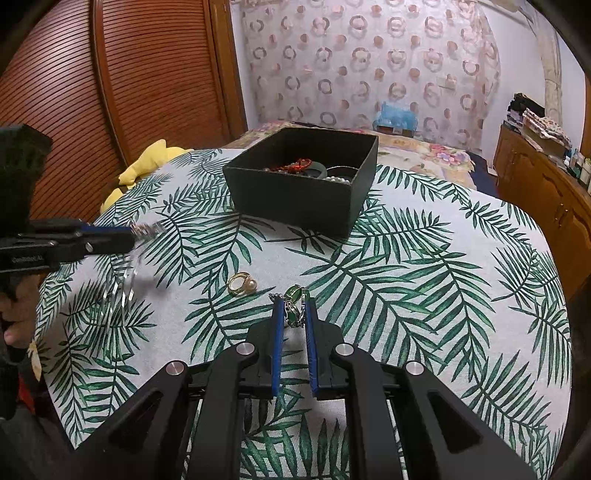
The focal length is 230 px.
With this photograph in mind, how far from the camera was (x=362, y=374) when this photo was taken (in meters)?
0.066

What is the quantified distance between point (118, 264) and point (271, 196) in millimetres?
199

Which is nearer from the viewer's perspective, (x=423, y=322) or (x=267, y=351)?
(x=267, y=351)

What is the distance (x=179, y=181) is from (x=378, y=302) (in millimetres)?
343

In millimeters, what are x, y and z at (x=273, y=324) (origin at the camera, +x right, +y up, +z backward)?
(-9, -33, -96)

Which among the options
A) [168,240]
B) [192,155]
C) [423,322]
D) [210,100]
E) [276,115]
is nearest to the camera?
[423,322]

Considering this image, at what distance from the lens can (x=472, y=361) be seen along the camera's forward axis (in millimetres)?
106

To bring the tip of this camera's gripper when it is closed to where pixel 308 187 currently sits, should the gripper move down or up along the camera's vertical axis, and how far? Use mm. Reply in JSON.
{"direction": "up", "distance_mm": 86}

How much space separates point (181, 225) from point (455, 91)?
2.114 m

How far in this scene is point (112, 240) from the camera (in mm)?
131

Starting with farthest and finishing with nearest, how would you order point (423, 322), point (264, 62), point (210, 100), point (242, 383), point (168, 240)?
point (264, 62)
point (210, 100)
point (168, 240)
point (423, 322)
point (242, 383)

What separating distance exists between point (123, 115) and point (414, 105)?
79.71 inches

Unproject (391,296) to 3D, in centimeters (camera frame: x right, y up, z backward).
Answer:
(7.1, -3.5, -15.4)

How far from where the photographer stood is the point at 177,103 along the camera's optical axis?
0.868 metres

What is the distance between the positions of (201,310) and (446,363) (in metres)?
0.183

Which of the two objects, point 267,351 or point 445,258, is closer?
point 267,351

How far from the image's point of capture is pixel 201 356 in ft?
0.449

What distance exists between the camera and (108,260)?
8.62 inches

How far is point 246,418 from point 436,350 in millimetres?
128

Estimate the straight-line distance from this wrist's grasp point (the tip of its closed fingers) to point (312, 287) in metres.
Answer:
0.042

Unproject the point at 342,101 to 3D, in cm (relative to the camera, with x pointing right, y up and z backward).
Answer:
(42.7, 131.5, -169.0)

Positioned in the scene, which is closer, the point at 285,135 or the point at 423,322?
the point at 423,322

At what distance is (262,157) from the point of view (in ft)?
0.834

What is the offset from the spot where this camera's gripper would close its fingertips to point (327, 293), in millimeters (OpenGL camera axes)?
(23, 4, -35)

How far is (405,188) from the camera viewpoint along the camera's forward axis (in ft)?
0.819

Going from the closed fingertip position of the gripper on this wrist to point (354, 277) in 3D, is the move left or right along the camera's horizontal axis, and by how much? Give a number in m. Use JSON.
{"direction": "right", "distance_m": 0.045}

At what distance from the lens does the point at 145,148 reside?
805mm
